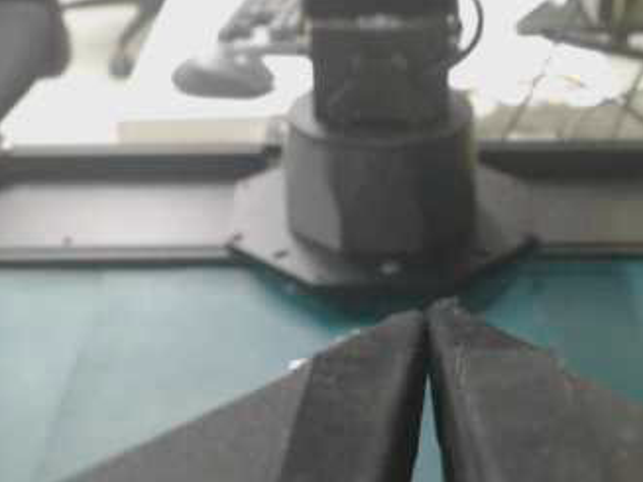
Question: How far do you reckon the point at x=364, y=28 is from the point at x=54, y=150?
[A] 73.2cm
[B] 48.3cm
[C] 111.1cm
[D] 31.8cm
Answer: [D] 31.8cm

Question: Are the camera and the point at x=490, y=146 separated by more than 220cm?
[A] Yes
[B] No
Answer: [B] No

Question: Say the depth of the point at x=28, y=34.
[A] 119.7cm
[B] 384.1cm
[C] 66.8cm
[D] 214.4cm
Answer: [D] 214.4cm

Question: How far off is the point at x=610, y=201 from the point at x=187, y=61?
[A] 16.6cm
[B] 76.0cm
[C] 162.8cm
[D] 35.5cm
Answer: [B] 76.0cm

